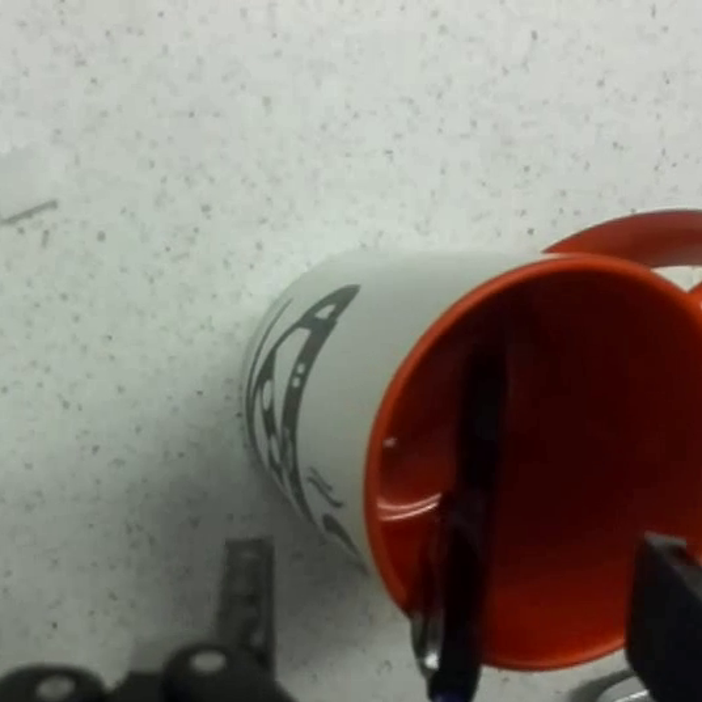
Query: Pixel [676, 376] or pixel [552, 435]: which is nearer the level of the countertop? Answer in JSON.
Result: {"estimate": "pixel [552, 435]"}
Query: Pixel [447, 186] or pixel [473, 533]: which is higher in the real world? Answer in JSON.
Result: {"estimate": "pixel [473, 533]"}
